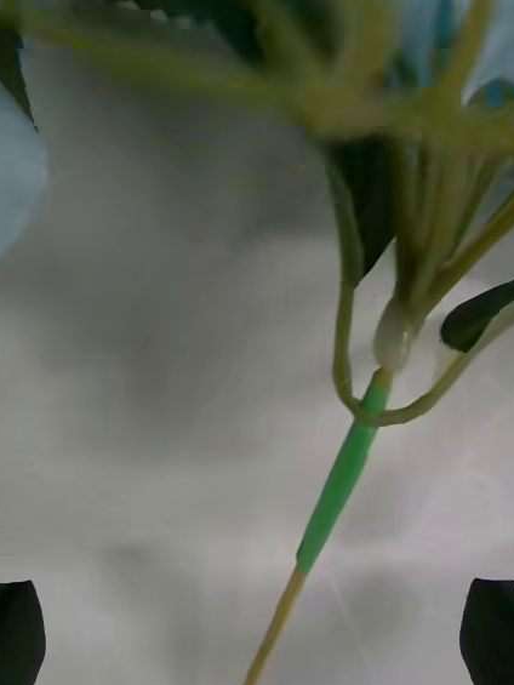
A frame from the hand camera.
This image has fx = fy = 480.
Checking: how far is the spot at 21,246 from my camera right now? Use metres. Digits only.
0.108
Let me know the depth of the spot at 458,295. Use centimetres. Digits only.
10.8
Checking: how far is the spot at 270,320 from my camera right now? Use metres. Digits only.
0.111
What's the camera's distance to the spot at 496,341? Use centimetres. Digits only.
11.2
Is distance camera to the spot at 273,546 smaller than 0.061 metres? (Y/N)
N.
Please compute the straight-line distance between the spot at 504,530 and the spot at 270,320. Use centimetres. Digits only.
8.1
